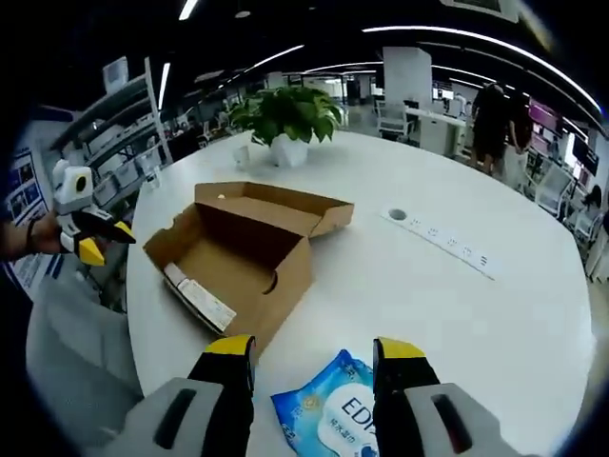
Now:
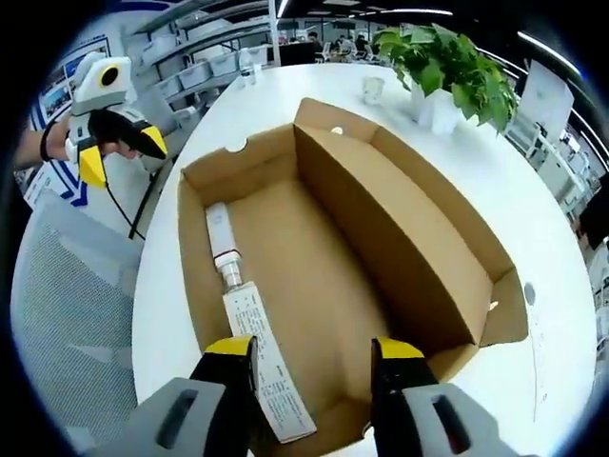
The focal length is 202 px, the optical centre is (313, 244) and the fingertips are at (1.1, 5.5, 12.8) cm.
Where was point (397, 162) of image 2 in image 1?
[263, 198]
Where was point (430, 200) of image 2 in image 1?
[286, 206]
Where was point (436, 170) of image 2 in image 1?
[287, 189]
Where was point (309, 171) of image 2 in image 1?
[212, 226]
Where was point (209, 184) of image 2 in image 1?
[161, 253]
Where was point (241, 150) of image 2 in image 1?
[172, 227]
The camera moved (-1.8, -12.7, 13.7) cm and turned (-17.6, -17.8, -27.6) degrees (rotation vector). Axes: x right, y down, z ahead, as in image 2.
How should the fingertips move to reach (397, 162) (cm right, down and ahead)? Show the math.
Same point in image 1: (263, 198)
Lens distortion: too large to triangulate
Depth by eye ≈ 27.1 cm
Right of the camera ≈ 12.8 cm
Down from the camera ≈ -12.6 cm
From the fingertips = (right, down, depth) - fingertips = (12.8, -12.6, 27.1) - (1.1, 5.5, 12.8) = (11.7, -18.1, 14.3) cm
Between the fingers? no
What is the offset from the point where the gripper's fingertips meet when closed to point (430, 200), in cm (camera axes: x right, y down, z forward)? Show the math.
Same point in image 1: (286, 206)
Lens distortion: too large to triangulate
Depth by eye ≈ 23.9 cm
Right of the camera ≈ 16.0 cm
Down from the camera ≈ -6.1 cm
From the fingertips = (right, down, depth) - fingertips = (16.0, -6.1, 23.9) - (1.1, 5.5, 12.8) = (14.9, -11.6, 11.1) cm
Between the fingers? no
